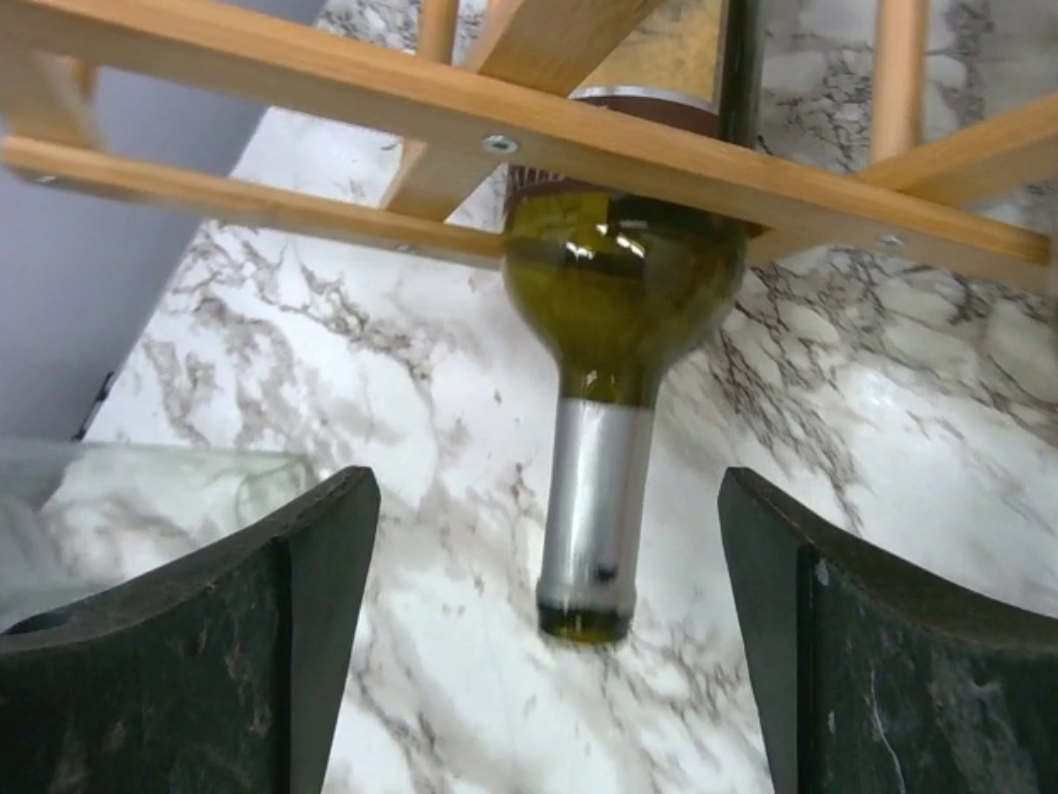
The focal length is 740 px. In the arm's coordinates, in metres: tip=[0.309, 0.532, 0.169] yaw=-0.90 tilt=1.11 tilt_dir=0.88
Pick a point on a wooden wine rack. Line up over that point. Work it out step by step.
Wooden wine rack: at (26, 31)
Where the gripper would land: (651, 499)
Error right in the image ≈ -0.067 m
Error up in the image ≈ 0.075 m
Image right, in the arm's axes = (cos(yaw), sin(yaw)) = (cos(-0.90), sin(-0.90)) = (0.622, -0.783)
Image up, in the arm's axes = (-sin(yaw), cos(yaw)) = (0.783, 0.622)
Move = error right × image right + error up × image up = -0.067 × (0.622, -0.783) + 0.075 × (0.783, 0.622) = (0.017, 0.099) m
New position = tip + move = (0.309, 0.532) + (0.017, 0.099) = (0.326, 0.631) m
Distance to move = √(0.017² + 0.099²) = 0.100 m
Lined up before moving (within 0.02 m)? 0.100 ≥ 0.02, so no
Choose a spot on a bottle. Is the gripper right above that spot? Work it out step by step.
Bottle: at (619, 260)
Where the gripper would land: (651, 499)
Error right in the image ≈ 0.001 m
Error up in the image ≈ 0.063 m
Image right, in the arm's axes = (cos(yaw), sin(yaw)) = (cos(-0.90), sin(-0.90)) = (0.622, -0.783)
Image up, in the arm's axes = (-sin(yaw), cos(yaw)) = (0.783, 0.622)
Move = error right × image right + error up × image up = 0.001 × (0.622, -0.783) + 0.063 × (0.783, 0.622) = (0.050, 0.038) m
New position = tip + move = (0.309, 0.532) + (0.050, 0.038) = (0.359, 0.570) m
Distance to move = √(0.050² + 0.038²) = 0.063 m
Lined up (within 0.02 m)? 0.063 ≥ 0.02, so no
